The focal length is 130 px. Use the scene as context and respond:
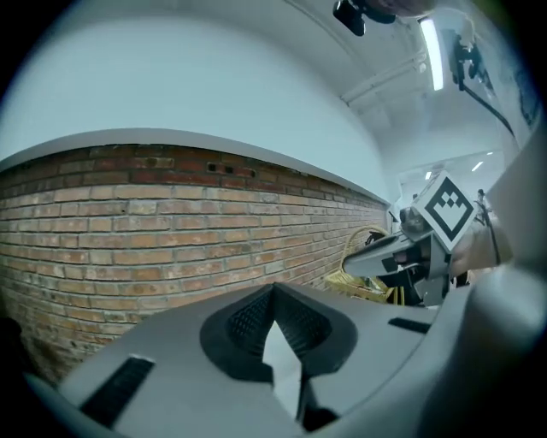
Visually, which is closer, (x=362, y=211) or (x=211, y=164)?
(x=211, y=164)

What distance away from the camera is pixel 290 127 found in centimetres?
59.2

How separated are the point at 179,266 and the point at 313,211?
2.562 ft

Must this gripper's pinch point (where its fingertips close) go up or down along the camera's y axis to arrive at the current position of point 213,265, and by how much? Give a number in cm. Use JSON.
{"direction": "down", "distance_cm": 12.8}

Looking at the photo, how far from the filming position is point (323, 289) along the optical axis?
2.739 feet

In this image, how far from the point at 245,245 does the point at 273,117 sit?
623 millimetres

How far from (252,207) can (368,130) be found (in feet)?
9.73

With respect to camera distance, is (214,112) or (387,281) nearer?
(387,281)

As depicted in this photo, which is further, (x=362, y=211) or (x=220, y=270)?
(x=362, y=211)

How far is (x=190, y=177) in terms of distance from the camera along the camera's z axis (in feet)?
1.48

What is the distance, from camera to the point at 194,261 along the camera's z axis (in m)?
0.44

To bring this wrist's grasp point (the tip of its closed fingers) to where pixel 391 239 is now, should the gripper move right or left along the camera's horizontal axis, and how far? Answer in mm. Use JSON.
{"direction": "right", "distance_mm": 182}

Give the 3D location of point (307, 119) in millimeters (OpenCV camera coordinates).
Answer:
(223, -653, 695)

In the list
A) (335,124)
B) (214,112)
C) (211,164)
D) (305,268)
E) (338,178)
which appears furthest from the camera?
(335,124)

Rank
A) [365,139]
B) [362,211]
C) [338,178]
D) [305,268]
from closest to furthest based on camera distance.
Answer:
[305,268] → [338,178] → [362,211] → [365,139]

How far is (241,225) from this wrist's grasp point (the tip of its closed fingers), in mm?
471

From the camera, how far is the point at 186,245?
1.402ft

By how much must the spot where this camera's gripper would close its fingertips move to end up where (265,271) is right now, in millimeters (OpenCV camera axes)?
(-43, 195, 489)

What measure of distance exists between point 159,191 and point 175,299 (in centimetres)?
41.3

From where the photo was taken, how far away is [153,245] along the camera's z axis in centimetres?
36.0

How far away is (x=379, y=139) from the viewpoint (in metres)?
2.21

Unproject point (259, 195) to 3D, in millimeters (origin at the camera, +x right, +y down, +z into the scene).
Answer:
(-65, -121, 620)

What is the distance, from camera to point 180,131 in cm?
31.7

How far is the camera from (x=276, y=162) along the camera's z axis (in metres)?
0.62

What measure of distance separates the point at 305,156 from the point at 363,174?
983 mm

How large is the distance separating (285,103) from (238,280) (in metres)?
0.98

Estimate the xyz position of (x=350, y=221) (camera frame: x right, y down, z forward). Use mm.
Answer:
(763, 8, 1151)
